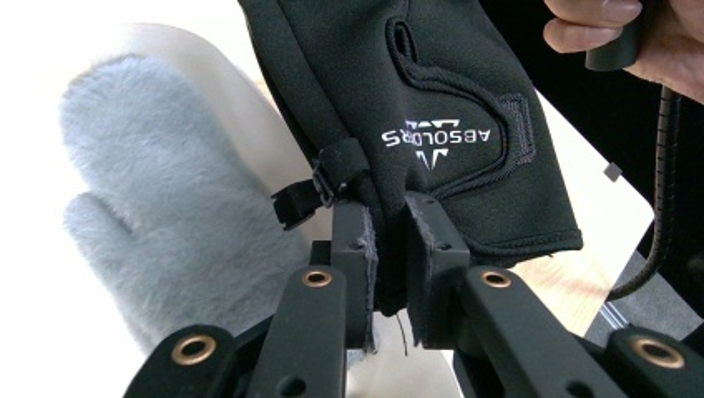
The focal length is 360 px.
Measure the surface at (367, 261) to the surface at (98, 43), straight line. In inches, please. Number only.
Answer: 8.4
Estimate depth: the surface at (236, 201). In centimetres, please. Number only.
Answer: 19.8
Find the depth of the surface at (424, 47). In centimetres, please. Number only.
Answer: 12.2
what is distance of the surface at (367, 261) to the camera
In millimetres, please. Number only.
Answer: 75
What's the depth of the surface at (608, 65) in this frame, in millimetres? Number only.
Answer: 203
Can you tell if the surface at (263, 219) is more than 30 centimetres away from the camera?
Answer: No
